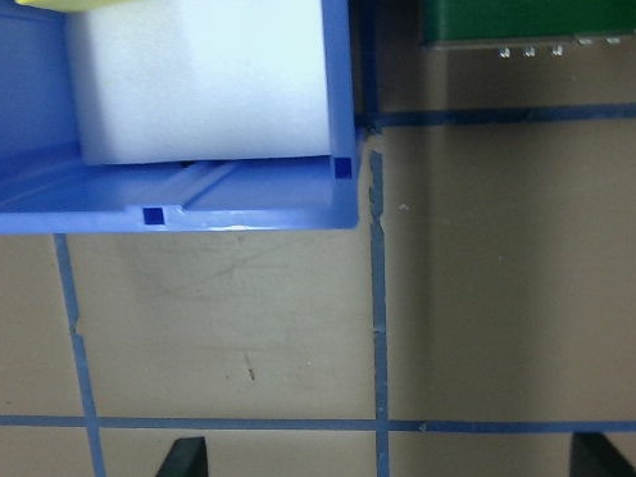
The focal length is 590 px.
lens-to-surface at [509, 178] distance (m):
0.408
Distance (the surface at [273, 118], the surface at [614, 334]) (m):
0.292
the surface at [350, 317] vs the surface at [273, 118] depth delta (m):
0.068
